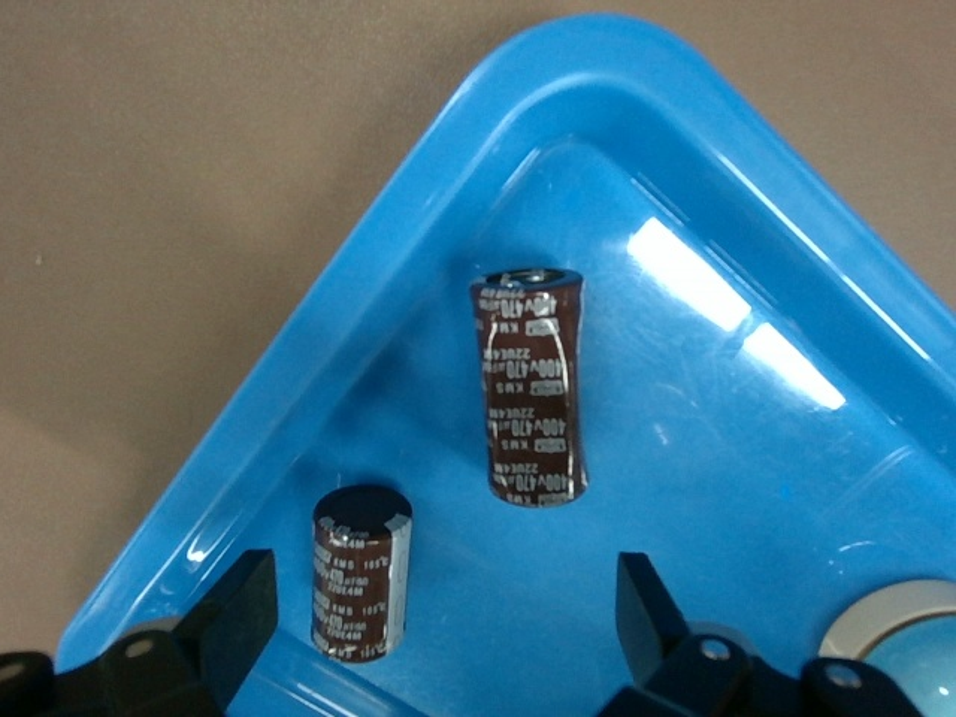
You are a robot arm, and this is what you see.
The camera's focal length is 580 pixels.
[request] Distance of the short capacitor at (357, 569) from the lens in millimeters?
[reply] 166
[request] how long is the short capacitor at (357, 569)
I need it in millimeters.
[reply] 53
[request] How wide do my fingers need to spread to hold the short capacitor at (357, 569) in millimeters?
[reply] 28
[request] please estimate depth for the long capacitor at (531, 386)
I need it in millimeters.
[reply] 149
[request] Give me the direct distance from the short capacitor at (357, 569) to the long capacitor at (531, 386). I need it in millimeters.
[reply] 74
